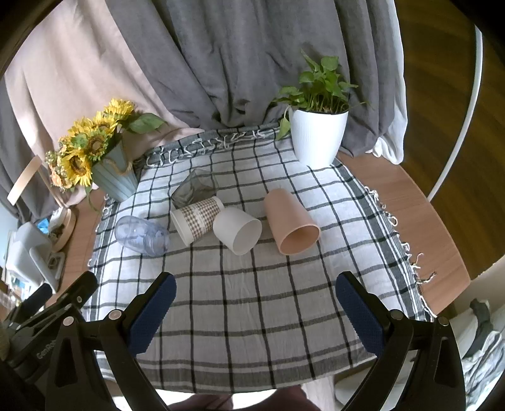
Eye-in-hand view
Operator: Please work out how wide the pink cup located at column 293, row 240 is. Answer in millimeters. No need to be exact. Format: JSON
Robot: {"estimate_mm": 66}
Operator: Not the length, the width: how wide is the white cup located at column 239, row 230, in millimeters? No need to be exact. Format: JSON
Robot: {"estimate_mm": 84}
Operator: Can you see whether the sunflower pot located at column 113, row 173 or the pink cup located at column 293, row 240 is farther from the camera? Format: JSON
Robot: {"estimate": "sunflower pot"}
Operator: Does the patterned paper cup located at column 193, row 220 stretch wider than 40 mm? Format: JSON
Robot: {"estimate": true}
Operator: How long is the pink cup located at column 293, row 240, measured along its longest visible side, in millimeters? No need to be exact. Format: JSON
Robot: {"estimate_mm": 120}
